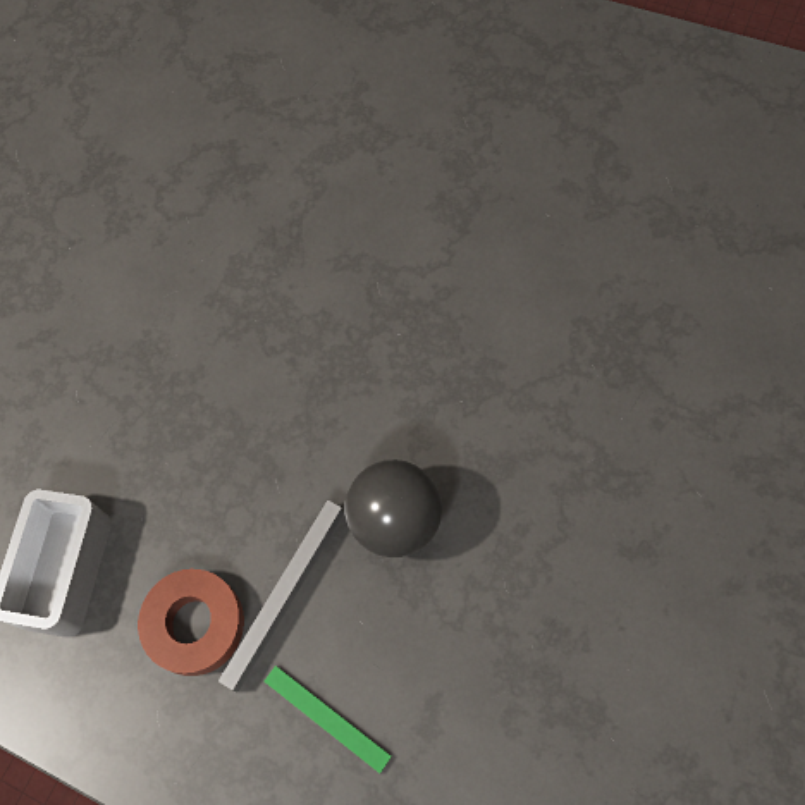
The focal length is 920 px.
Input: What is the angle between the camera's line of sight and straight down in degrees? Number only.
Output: 23
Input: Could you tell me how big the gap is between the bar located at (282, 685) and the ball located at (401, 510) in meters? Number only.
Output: 0.100
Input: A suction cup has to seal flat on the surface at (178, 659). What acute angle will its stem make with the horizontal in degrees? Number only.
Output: 90
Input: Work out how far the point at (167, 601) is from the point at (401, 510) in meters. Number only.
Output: 0.177
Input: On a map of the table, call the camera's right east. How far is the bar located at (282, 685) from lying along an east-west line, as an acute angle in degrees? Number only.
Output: 35
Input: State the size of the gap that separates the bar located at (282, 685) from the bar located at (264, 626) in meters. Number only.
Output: 0.012
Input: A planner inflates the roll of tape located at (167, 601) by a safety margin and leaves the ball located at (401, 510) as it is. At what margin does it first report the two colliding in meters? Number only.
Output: 0.092
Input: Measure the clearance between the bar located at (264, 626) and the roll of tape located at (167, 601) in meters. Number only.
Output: 0.005
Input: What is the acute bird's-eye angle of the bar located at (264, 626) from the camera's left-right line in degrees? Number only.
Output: 61
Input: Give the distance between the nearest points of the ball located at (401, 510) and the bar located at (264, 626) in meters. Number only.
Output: 0.008
